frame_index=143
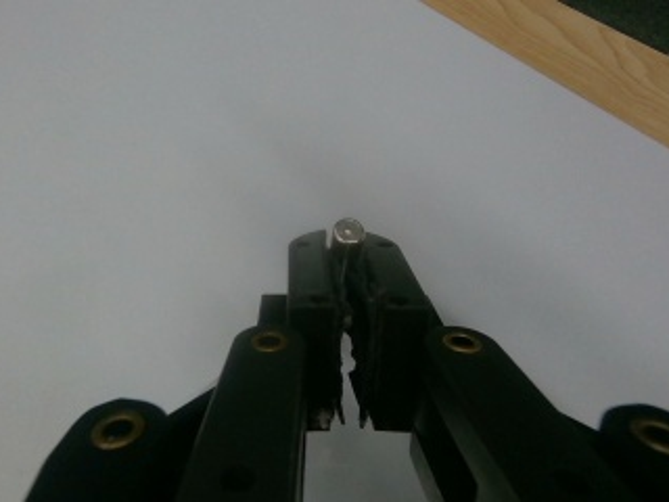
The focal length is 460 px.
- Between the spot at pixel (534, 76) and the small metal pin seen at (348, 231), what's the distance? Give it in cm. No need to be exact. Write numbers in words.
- Sixteen centimetres
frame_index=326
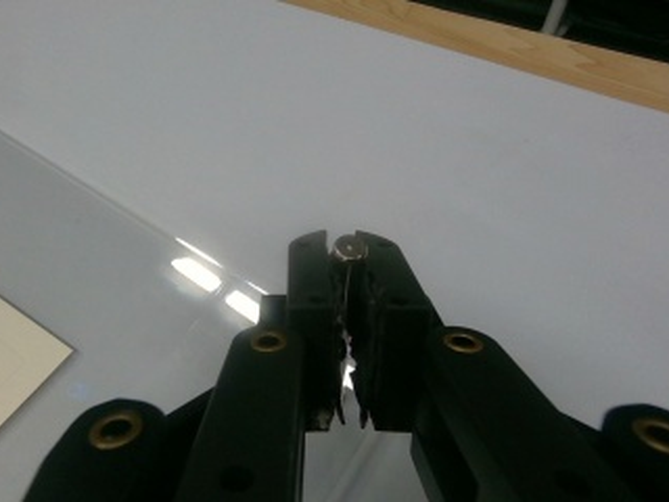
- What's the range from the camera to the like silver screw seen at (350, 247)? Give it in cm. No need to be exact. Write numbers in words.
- Ten centimetres
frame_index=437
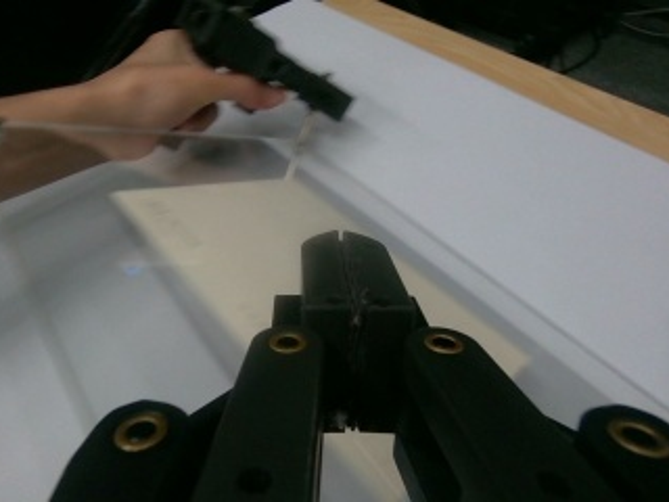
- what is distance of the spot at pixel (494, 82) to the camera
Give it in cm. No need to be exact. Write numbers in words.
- Forty-seven centimetres
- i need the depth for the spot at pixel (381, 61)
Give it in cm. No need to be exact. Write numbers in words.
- Forty-seven centimetres
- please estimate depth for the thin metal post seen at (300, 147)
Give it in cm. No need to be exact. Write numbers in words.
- Thirty-nine centimetres
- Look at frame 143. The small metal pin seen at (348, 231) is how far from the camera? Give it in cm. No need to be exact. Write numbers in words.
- Ten centimetres
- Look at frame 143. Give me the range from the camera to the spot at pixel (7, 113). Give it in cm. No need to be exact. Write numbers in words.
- Eighteen centimetres
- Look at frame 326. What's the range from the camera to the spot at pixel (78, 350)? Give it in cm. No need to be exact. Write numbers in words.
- Fourteen centimetres
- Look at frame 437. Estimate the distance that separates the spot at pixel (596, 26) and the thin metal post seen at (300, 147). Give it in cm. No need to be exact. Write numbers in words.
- One hundred sixty-eight centimetres
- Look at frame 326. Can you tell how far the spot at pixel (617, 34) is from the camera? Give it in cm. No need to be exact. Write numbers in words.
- One hundred fifty-three centimetres
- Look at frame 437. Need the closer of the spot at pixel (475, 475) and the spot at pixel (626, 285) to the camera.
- The spot at pixel (475, 475)
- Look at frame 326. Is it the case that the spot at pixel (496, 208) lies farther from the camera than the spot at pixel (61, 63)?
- No
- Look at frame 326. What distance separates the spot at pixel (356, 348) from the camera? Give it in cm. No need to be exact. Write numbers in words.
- Nine centimetres
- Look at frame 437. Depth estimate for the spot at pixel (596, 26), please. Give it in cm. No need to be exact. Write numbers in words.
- One hundred sixty-two centimetres
